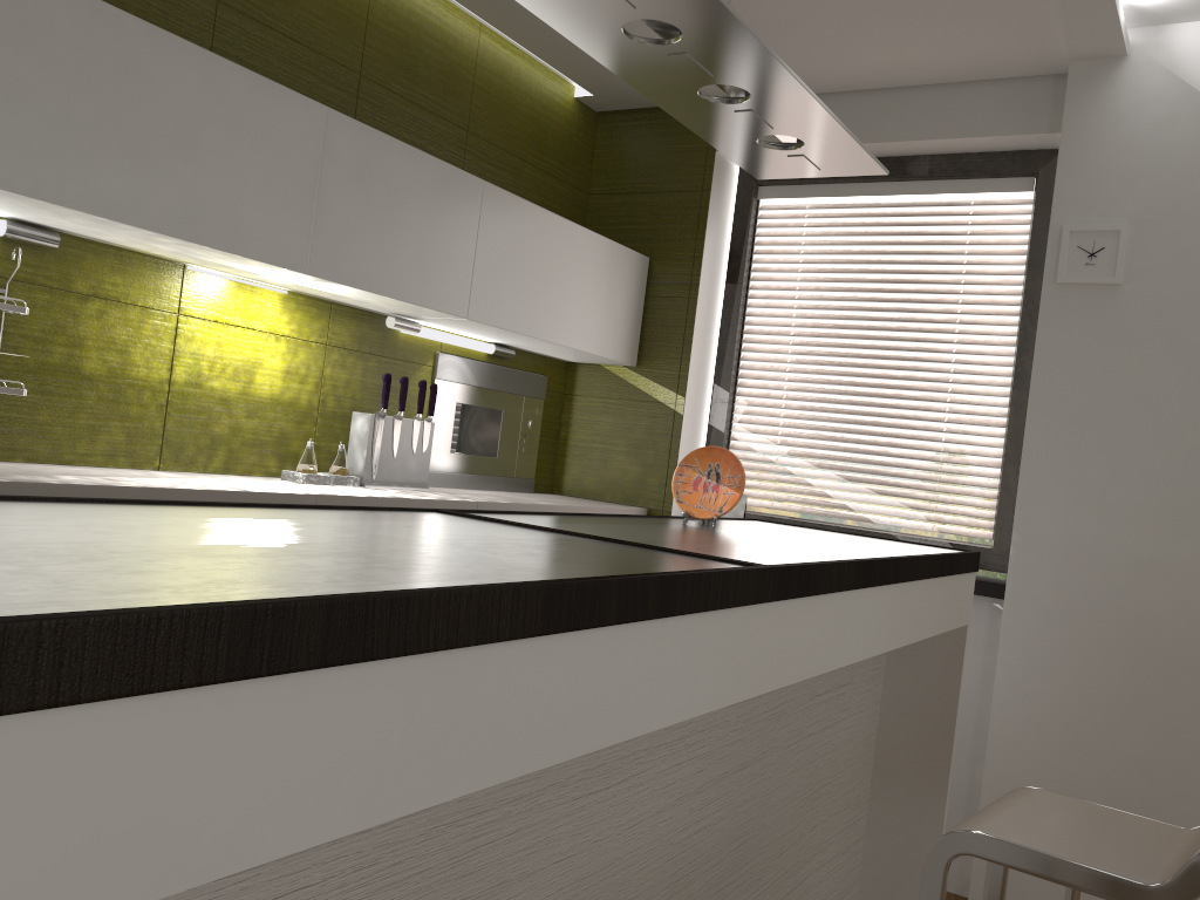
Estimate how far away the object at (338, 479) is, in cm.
311.2
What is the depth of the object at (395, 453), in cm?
328.5
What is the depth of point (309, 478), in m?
2.972
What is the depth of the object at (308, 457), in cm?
298.9
